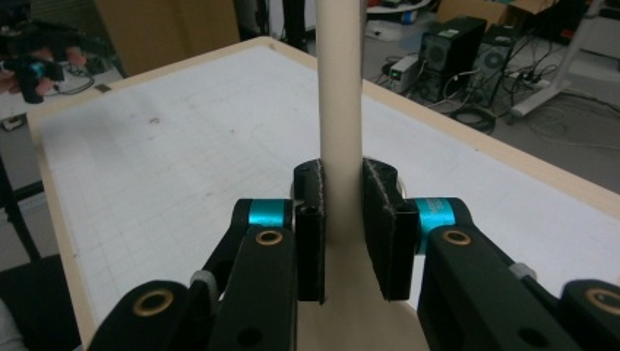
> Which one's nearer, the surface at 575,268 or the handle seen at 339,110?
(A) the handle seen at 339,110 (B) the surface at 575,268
A
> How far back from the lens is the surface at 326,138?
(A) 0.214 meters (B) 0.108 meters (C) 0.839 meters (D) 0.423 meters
B
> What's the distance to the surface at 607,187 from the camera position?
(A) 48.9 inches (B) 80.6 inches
A
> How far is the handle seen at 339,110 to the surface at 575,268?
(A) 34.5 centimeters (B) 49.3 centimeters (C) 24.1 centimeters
A
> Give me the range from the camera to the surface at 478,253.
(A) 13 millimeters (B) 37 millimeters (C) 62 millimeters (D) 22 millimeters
C
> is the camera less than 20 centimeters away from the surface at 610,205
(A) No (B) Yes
A
